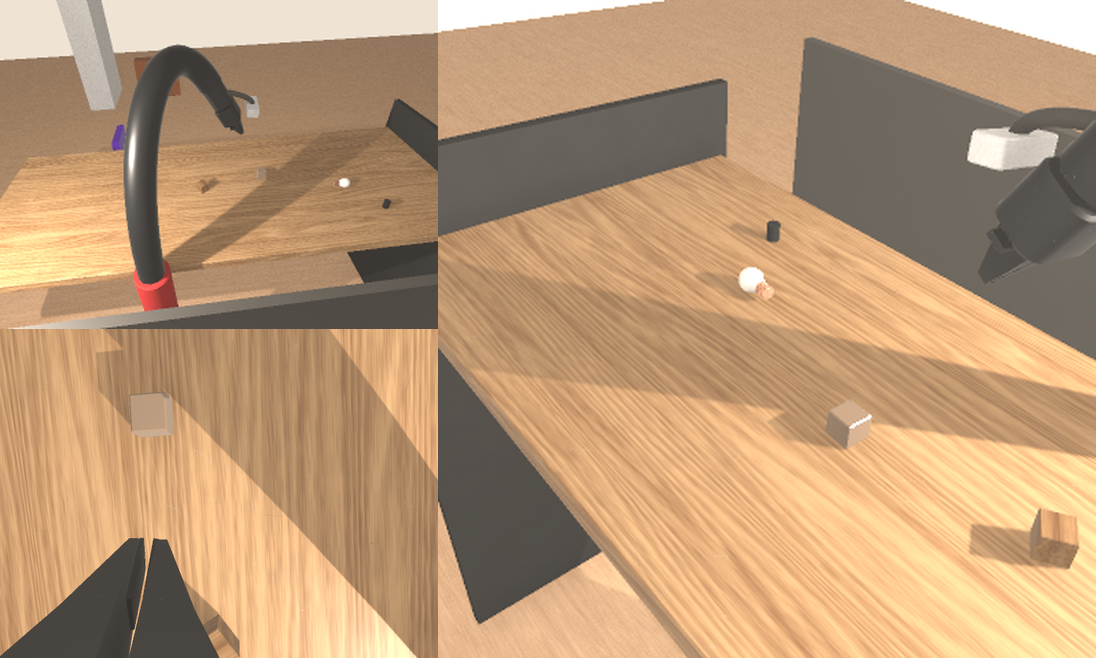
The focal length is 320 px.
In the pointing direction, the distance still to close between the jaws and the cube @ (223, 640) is 3.9 inches.
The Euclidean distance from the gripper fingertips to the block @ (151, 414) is 7.8 inches.
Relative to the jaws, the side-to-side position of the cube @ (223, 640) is 1.5 inches to the right.
